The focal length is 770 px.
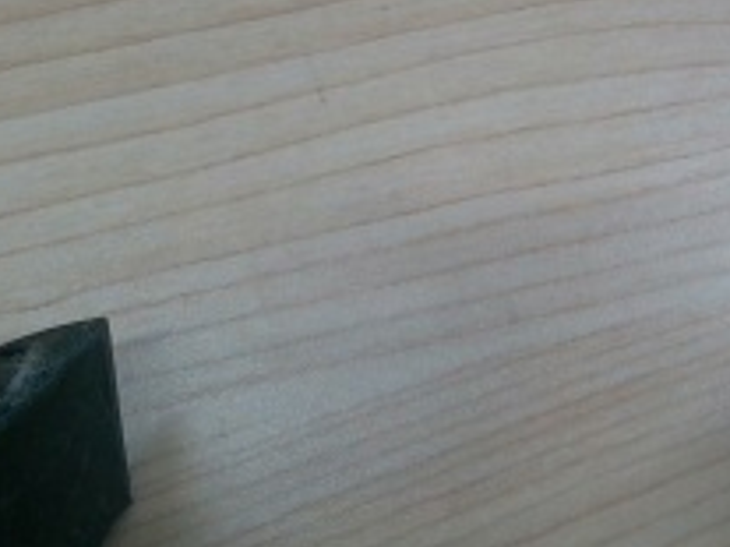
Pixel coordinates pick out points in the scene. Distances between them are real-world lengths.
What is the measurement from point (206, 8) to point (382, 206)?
0.051 metres

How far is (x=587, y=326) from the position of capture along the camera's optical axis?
0.106m

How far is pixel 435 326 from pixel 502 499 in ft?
0.084

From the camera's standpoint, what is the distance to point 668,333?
0.104m

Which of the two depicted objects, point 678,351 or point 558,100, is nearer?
point 678,351

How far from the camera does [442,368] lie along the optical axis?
104mm

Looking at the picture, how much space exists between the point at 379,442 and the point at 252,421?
0.056 ft

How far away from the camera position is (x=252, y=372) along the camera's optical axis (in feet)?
0.346

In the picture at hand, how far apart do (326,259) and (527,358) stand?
0.032 metres

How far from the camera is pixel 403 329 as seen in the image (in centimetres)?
10.7

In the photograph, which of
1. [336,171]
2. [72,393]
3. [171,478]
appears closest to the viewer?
[72,393]

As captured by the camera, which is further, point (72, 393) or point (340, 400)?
point (340, 400)

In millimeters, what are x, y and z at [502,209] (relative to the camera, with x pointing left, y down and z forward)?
(-21, -9, 116)

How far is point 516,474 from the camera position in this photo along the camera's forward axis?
96 millimetres

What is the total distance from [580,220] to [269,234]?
0.152 ft

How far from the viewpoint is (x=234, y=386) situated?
4.12 inches

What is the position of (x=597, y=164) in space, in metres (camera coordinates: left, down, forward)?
(-0.036, -0.017, 0.119)

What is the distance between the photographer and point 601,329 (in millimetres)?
105

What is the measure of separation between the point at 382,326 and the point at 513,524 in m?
0.032

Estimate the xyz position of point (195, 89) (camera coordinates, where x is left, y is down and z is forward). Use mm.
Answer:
(27, -30, 130)

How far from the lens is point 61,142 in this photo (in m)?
0.126

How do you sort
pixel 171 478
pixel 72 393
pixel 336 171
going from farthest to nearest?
pixel 336 171
pixel 171 478
pixel 72 393

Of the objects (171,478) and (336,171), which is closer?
(171,478)
